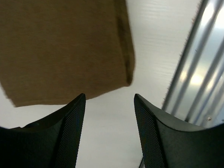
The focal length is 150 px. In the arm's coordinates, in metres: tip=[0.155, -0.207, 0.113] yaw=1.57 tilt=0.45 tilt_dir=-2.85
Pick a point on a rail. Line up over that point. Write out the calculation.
Rail: pixel (202, 63)
Where the gripper would land: (118, 66)
Gap right in the image ≈ 0.133 m
Gap up in the image ≈ 0.010 m
Image right, in the arm's axes = (cos(yaw), sin(yaw)) = (cos(1.57), sin(1.57)) = (0.001, 1.000)
Image up, in the arm's axes = (-sin(yaw), cos(yaw)) = (-1.000, 0.001)
Move = gap right × image right + gap up × image up = 0.133 × (0.001, 1.000) + 0.010 × (-1.000, 0.001) = (-0.010, 0.133) m
New position = tip + move = (0.155, -0.207) + (-0.010, 0.133) = (0.145, -0.074) m
Distance to move = √((-0.010)² + 0.133²) = 0.133 m
Lined up before moving (within 0.02 m)? 0.133 ≥ 0.02, so no
